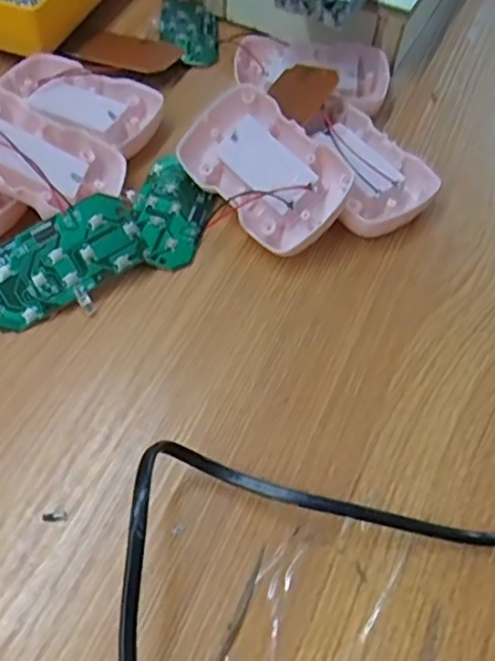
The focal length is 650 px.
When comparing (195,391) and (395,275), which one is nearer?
(195,391)

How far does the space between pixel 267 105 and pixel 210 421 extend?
0.533 feet

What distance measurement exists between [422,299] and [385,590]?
0.133 metres

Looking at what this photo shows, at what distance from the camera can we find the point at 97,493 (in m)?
0.243

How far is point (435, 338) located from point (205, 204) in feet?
0.427

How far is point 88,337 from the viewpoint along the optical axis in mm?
284

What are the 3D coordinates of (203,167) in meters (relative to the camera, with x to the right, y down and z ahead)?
(-0.022, -0.083, 0.331)

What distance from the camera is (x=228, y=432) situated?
10.24 inches

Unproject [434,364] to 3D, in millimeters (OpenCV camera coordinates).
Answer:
(82, 15, 287)

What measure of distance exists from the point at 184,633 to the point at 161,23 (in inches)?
14.07

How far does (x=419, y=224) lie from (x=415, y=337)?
7.0 cm

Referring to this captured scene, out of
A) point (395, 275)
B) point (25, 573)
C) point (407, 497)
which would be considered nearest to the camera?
point (25, 573)

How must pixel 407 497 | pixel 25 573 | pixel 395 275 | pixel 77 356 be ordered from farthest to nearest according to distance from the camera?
pixel 395 275, pixel 77 356, pixel 407 497, pixel 25 573

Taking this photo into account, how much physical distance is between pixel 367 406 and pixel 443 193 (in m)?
0.135

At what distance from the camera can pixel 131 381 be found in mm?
272

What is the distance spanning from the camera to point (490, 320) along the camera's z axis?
29.8 centimetres

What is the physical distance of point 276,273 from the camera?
30.8cm

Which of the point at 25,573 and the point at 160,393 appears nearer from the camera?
the point at 25,573

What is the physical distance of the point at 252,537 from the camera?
238mm

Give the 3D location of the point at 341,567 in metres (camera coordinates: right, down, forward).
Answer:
(0.034, 0.085, 0.233)

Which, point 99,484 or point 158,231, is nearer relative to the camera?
point 99,484

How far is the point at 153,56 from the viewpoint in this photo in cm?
39.5

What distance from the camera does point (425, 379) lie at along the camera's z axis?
283 millimetres
